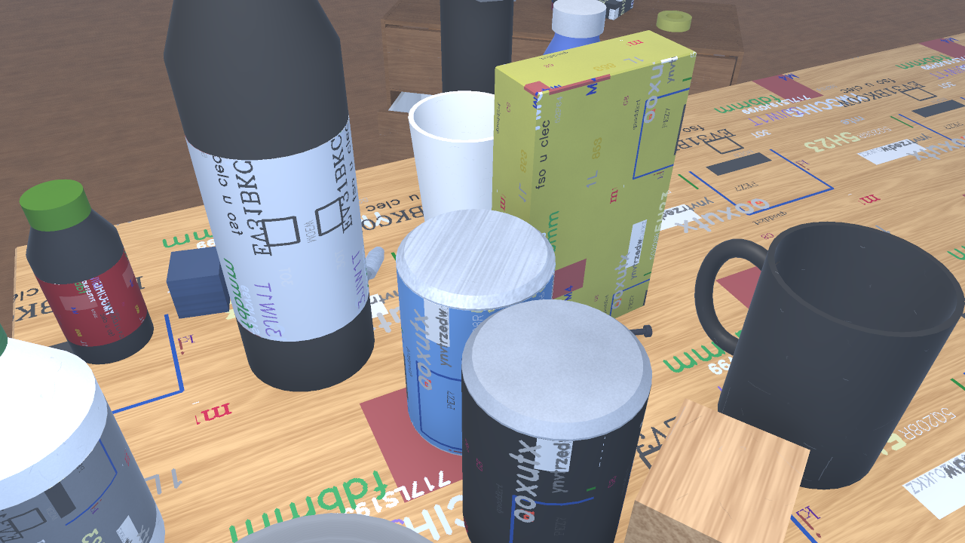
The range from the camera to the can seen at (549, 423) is 0.25 metres.
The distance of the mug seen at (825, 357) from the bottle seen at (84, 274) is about 0.37 metres.
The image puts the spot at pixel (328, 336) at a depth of 0.38 metres.
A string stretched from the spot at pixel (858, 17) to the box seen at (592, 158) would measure 3.68 metres.
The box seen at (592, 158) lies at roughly 0.36 metres from the camera.
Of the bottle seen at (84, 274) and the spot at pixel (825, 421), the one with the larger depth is the bottle seen at (84, 274).
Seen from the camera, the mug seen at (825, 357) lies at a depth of 0.31 metres.
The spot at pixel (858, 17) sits 3.39 metres from the camera.
